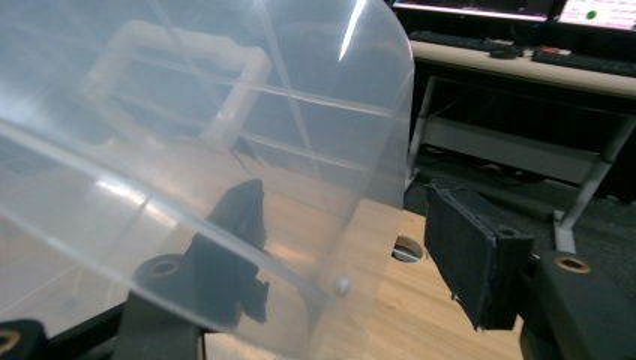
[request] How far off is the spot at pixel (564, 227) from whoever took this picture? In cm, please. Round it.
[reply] Estimated at 152 centimetres.
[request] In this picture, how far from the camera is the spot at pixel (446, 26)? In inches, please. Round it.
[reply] Its depth is about 59 inches.
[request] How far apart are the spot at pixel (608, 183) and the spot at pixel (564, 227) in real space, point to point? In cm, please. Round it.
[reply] Estimated: 50 centimetres.
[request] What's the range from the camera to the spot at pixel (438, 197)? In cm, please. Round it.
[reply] Its depth is about 10 centimetres.
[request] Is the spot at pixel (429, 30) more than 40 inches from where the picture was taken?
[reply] Yep.
